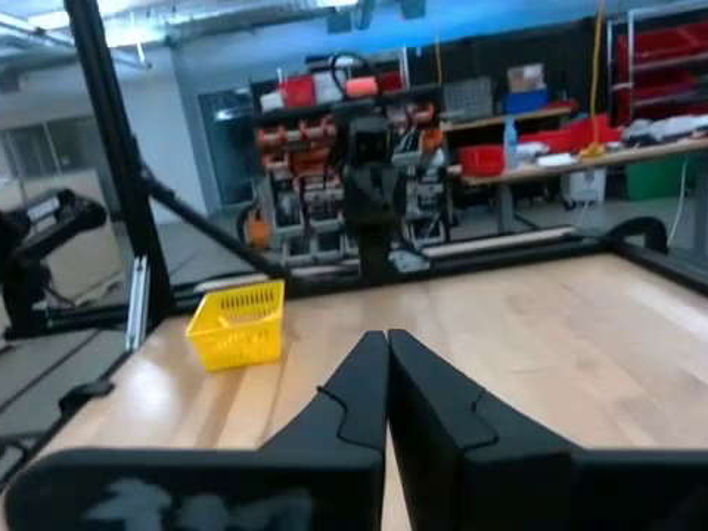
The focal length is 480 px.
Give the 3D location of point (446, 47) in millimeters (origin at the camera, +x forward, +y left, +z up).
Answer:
(4557, -873, 2073)

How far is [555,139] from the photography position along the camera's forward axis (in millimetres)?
2494

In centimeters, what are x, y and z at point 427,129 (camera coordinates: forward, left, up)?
(236.3, -35.7, 67.3)

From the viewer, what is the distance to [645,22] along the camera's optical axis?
4.129m

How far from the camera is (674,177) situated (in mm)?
3783

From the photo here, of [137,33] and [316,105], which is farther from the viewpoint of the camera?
[137,33]

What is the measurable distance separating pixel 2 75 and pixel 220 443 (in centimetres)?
540.1

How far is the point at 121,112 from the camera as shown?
68.7 centimetres

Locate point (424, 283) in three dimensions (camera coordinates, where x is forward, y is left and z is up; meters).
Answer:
(0.749, -0.108, -0.029)

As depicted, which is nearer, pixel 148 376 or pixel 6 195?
pixel 148 376

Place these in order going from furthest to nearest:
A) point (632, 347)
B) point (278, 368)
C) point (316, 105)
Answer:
point (316, 105), point (278, 368), point (632, 347)

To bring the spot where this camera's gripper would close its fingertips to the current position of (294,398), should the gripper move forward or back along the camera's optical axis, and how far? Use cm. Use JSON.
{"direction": "forward", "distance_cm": 36.8}

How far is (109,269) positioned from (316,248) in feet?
7.729

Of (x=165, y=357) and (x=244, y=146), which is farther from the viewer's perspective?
(x=244, y=146)

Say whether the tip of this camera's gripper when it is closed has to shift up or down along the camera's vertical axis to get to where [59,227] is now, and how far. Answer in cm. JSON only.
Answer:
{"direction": "up", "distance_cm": 8.8}

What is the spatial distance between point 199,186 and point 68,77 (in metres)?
1.584

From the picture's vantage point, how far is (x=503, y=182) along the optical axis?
7.688ft

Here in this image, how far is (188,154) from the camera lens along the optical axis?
4920mm

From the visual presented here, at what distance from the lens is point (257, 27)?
4709 mm

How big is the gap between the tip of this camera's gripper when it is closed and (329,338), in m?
0.503

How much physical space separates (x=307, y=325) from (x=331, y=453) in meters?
0.625

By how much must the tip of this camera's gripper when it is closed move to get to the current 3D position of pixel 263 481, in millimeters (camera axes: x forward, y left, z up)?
(-75, 13, 3)

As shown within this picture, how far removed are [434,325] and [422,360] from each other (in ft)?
1.698

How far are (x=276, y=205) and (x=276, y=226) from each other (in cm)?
11.1

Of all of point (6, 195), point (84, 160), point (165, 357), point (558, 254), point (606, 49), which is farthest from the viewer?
point (84, 160)

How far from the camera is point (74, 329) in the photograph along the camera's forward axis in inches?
30.65

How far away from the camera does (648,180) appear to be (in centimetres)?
388.1
